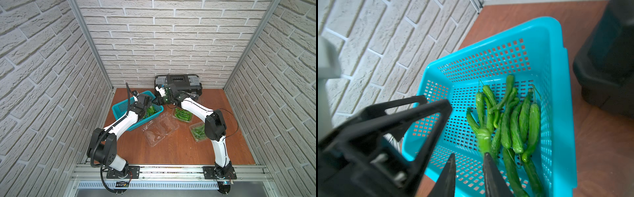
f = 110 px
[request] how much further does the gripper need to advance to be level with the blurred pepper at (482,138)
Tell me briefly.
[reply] Roughly 11.0 centimetres ahead of the tips.
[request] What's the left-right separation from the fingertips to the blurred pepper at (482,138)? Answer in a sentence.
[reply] I'd say 2.1 centimetres to the right.
